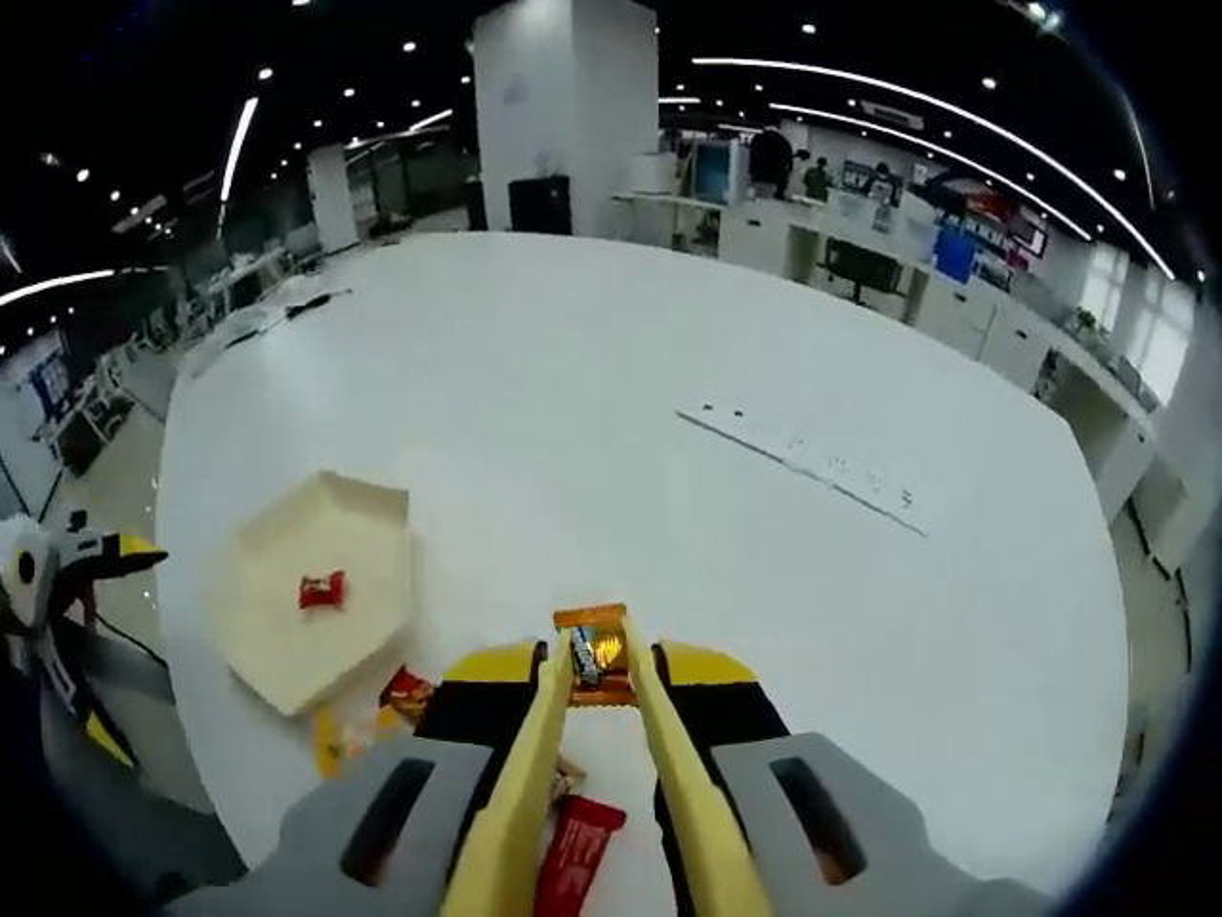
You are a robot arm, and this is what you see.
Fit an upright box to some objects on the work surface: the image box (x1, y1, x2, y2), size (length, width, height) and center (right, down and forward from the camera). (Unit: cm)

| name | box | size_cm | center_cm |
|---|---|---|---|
| red candy bar | [300, 571, 346, 611] | [4.4, 2.1, 2.1] | [-22.0, 10.5, 24.1] |

